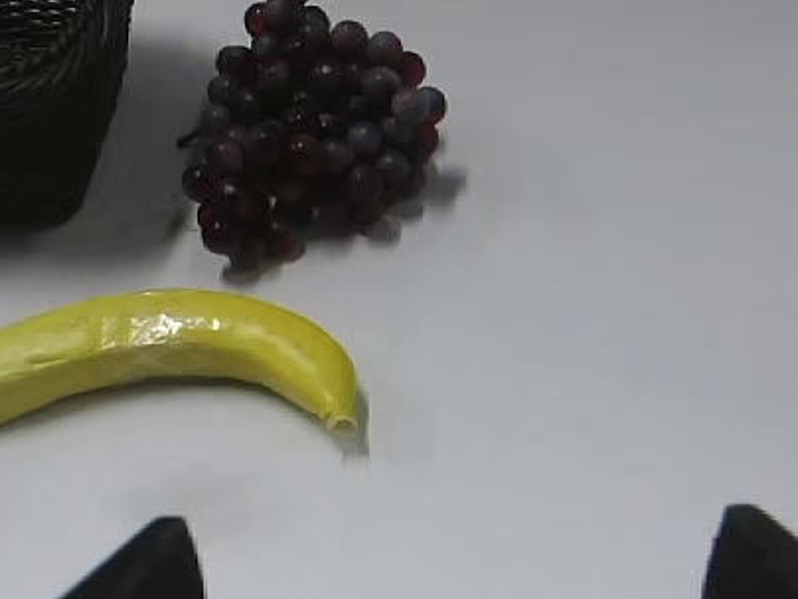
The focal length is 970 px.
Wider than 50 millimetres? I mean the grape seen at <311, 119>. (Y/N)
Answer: Y
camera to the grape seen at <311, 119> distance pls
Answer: 49.0 centimetres
